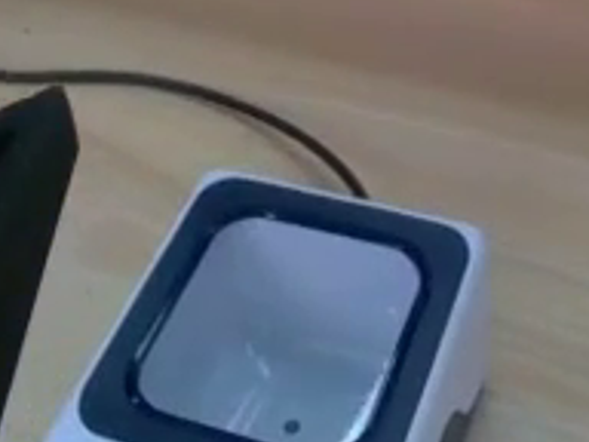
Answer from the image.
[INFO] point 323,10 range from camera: 490 mm
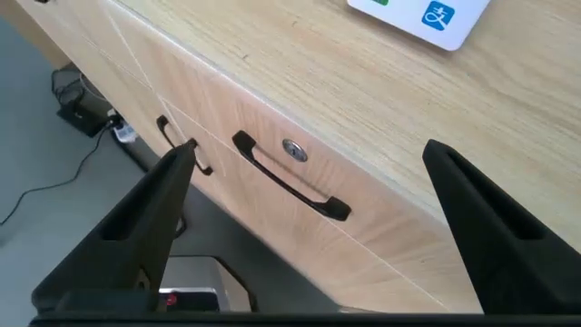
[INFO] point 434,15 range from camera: 203 mm
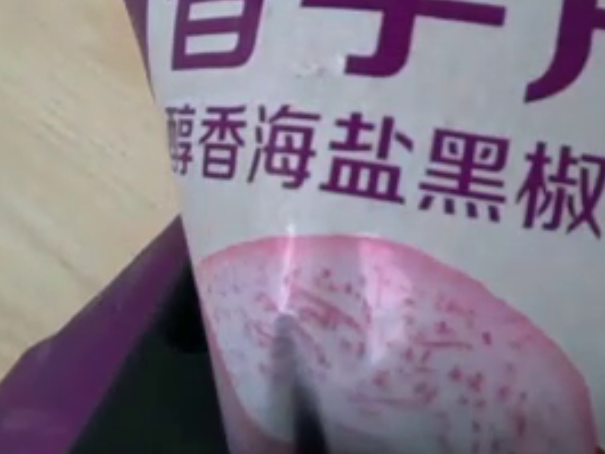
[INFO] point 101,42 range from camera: 326 mm
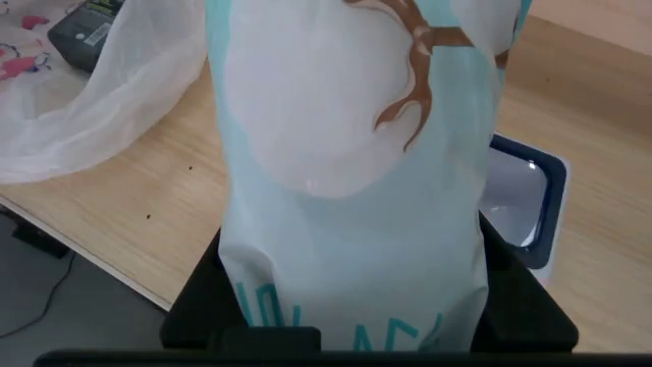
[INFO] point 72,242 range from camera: 262 mm
